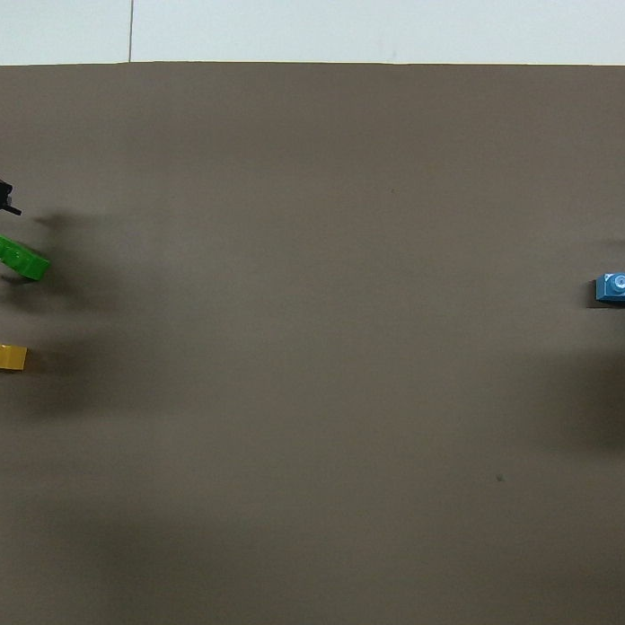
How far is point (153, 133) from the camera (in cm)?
88.8
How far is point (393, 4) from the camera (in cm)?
91.7
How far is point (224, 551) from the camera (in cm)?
82.1
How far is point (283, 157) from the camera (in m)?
0.887
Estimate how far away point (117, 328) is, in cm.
84.9
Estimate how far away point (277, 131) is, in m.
0.889
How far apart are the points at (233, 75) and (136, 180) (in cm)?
20.6
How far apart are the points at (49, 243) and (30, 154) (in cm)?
13.4
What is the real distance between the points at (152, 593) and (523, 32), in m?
0.945
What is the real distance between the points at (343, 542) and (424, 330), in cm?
30.7
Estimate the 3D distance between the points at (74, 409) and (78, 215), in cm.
27.4
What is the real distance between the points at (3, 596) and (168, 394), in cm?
33.5
